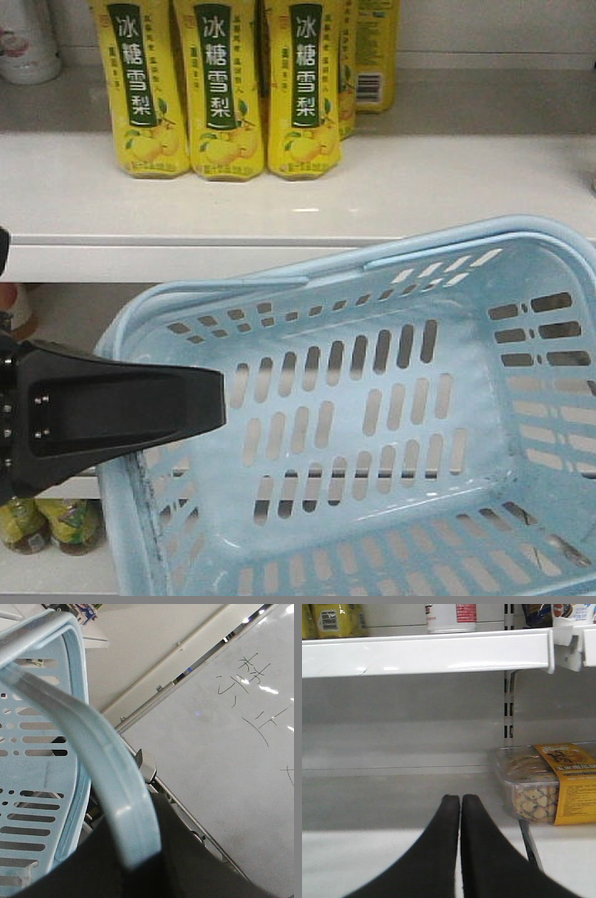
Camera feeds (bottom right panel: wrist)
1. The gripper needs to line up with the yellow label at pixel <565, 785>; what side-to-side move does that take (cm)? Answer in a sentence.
The left/right displacement of the yellow label at pixel <565, 785> relative to the tool tip is 15.1 centimeters to the right.
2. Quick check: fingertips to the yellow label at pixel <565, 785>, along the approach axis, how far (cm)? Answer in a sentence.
For the fingertips to be even with the yellow label at pixel <565, 785>, the arm must advance 28.1 centimeters.
